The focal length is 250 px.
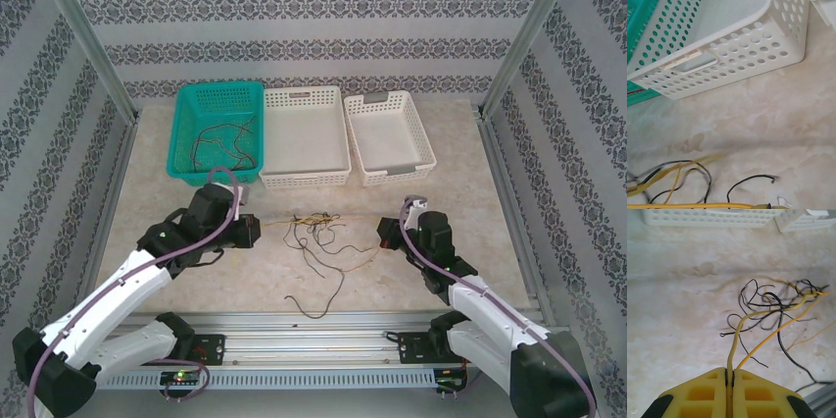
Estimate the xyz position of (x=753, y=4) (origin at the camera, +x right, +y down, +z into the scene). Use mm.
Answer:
(36, -157, 403)

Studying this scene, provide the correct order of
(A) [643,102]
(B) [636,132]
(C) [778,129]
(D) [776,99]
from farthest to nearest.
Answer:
(A) [643,102] > (B) [636,132] > (D) [776,99] > (C) [778,129]

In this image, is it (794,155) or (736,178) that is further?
(736,178)

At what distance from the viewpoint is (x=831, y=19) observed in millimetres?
198

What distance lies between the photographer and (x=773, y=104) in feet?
0.89

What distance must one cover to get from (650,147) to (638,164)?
3.1cm

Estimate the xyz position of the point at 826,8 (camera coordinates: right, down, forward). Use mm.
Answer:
(73, -74, 189)

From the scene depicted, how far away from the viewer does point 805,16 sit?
0.29 metres

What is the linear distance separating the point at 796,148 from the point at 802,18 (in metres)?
0.15

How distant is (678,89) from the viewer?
0.38m

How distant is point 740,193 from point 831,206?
9.4 cm

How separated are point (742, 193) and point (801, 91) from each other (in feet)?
0.39

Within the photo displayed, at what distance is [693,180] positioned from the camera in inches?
11.69

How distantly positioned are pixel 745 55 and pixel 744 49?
1.0cm

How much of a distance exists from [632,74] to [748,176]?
213 mm

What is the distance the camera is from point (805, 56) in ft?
0.90

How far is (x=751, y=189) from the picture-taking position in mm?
234

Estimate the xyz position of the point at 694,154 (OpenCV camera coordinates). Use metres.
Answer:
(-0.046, 0.063, 0.321)

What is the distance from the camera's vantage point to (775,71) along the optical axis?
29.5 centimetres

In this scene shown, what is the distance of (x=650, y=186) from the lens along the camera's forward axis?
13.82 inches

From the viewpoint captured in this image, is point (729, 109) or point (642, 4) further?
point (642, 4)

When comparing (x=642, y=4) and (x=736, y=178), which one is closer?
(x=736, y=178)

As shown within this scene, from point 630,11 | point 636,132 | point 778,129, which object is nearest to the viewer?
point 778,129
